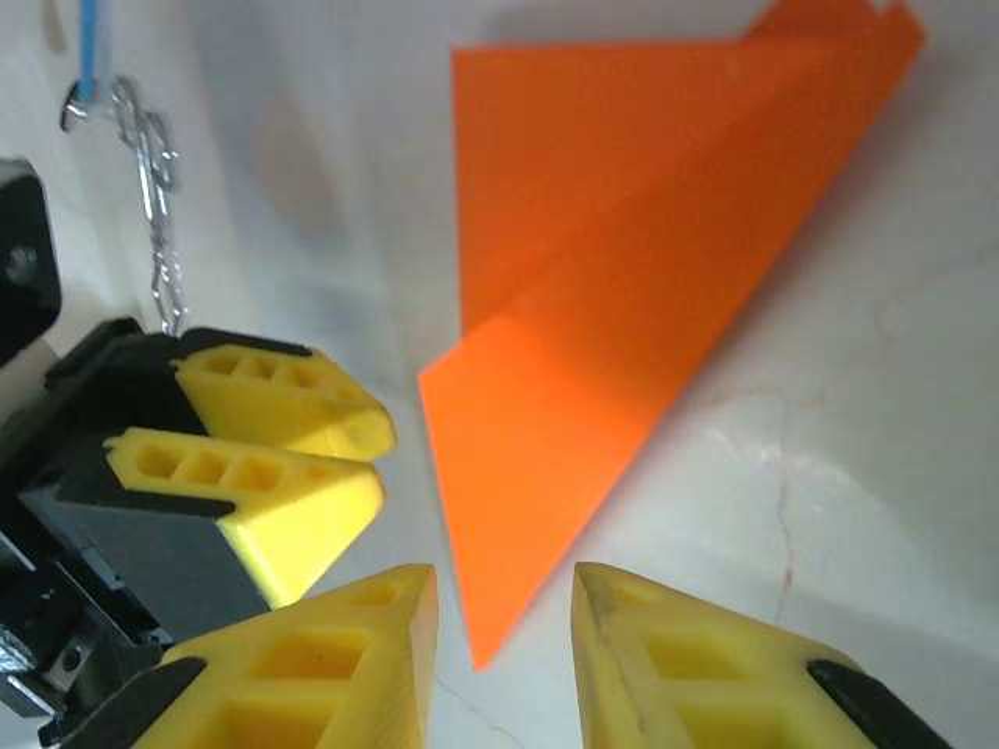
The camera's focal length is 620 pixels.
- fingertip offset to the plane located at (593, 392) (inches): 0.8 right, 0.3 up and 1.9 forward
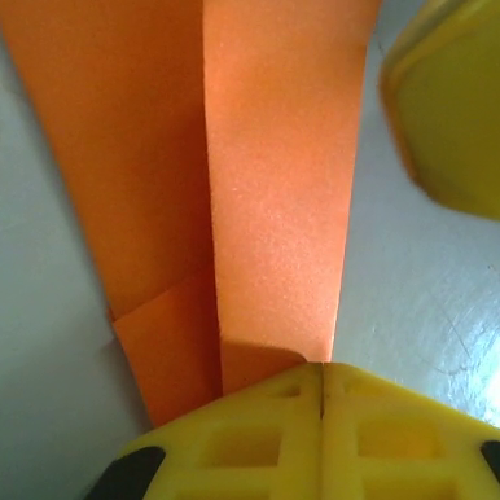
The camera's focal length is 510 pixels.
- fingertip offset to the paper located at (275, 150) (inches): 0.3 left, 1.7 up and 0.5 forward
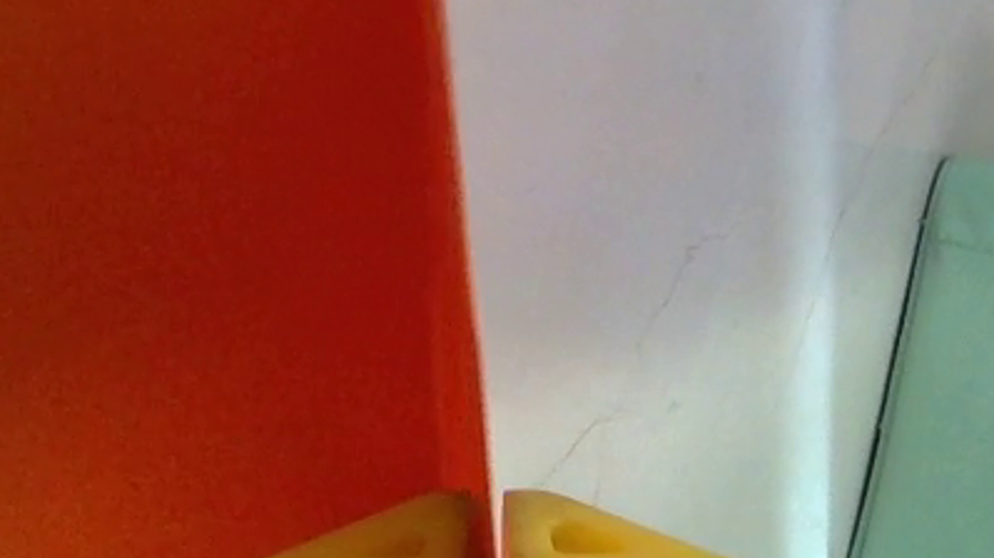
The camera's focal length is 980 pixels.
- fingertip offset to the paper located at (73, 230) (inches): 1.8 left, 0.8 up and 0.9 forward
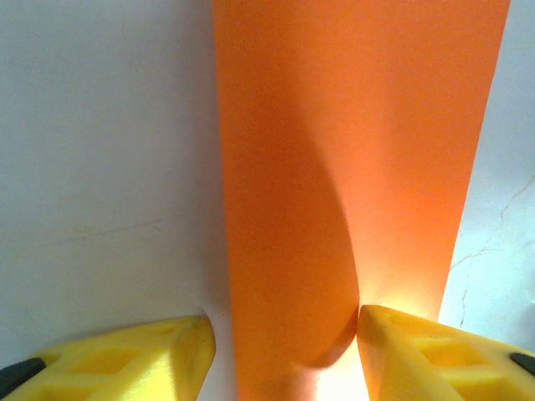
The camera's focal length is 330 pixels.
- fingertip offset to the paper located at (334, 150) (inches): 0.6 right, 1.8 up and 0.5 forward
